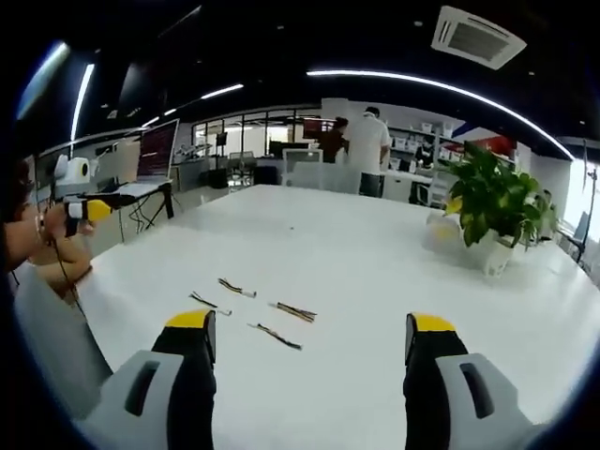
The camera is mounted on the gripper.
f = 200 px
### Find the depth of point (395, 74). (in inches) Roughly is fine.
Around 107 in.

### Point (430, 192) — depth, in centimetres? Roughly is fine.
Around 229 cm.

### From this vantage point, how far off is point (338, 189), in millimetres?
Around 1189 mm.

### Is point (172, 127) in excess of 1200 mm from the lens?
Nope.

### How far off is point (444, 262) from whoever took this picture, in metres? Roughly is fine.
Around 0.45 m.

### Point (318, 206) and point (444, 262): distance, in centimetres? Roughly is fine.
Around 56 cm.

